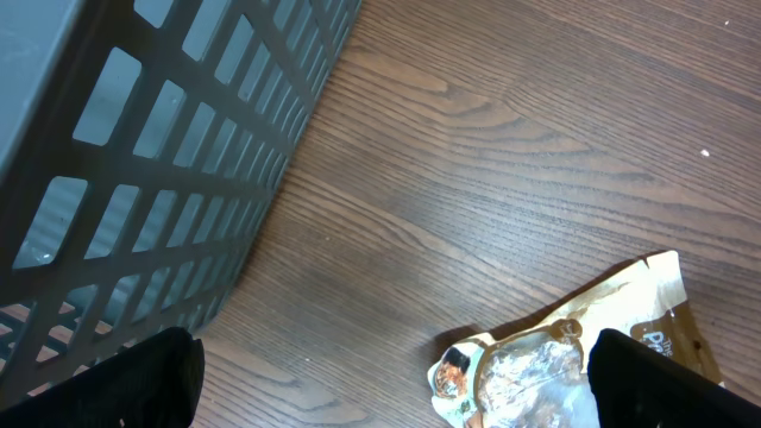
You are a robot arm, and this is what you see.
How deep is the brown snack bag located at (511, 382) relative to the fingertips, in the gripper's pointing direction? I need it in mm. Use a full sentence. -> Looking down the gripper's axis, the fingertips are behind the brown snack bag located at (511, 382) by 143 millimeters.
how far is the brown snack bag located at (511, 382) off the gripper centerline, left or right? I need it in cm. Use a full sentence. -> The left-right offset of the brown snack bag located at (511, 382) with respect to the end effector is 10.2 centimeters right.
